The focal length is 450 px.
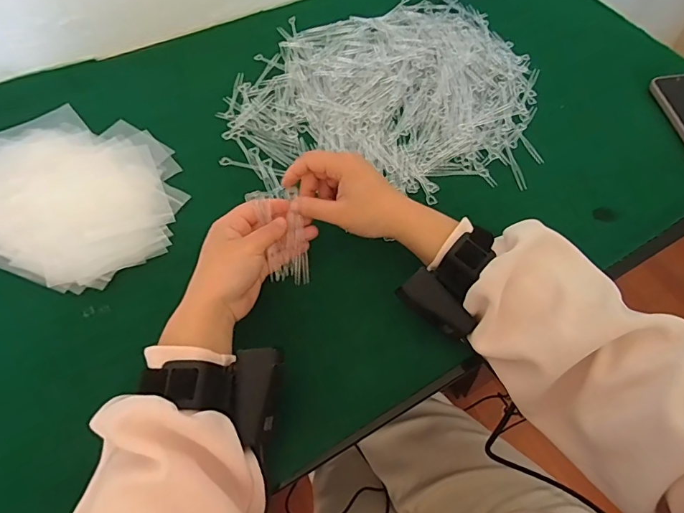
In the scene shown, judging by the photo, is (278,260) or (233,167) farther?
(233,167)

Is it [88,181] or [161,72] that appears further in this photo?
[161,72]

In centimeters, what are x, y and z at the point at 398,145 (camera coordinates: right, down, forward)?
(6.9, -13.1, 52.4)

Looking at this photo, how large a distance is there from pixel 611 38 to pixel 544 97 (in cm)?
15.4

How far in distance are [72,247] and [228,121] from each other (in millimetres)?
221

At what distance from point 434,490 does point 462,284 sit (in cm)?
31.6

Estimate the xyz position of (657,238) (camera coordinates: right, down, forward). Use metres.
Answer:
(0.344, -0.019, 0.439)

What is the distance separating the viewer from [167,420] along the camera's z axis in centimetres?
32.0

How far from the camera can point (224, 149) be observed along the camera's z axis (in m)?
0.556

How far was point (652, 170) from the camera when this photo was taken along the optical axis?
1.511 feet

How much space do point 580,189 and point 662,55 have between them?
29.6 cm

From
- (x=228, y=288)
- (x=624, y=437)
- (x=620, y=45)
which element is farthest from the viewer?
(x=620, y=45)

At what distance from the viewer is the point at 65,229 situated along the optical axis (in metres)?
0.486

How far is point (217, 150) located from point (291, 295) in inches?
8.65

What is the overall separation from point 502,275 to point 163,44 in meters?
0.586

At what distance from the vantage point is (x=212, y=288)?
38.9cm

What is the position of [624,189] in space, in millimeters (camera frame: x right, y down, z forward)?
(315, -75, 456)

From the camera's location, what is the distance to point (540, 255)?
1.196 ft

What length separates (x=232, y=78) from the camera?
0.620 metres

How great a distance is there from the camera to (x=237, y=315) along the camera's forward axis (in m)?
0.407

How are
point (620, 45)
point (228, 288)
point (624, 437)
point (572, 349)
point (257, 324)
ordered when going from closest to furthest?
point (624, 437)
point (572, 349)
point (228, 288)
point (257, 324)
point (620, 45)

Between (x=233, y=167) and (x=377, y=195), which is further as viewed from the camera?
(x=233, y=167)

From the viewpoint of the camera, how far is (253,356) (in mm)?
357
